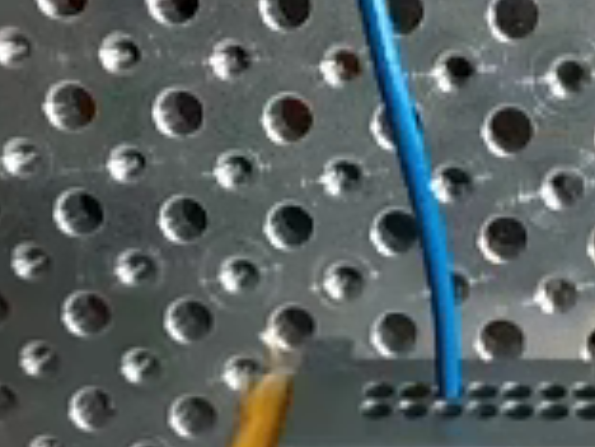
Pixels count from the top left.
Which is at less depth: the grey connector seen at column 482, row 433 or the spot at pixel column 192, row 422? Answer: grey connector seen at column 482, row 433
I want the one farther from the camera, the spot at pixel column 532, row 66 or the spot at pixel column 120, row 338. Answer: spot at pixel column 120, row 338
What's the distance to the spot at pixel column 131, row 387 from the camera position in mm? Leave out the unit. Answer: 233
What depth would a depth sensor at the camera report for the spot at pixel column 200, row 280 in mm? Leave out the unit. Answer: 223
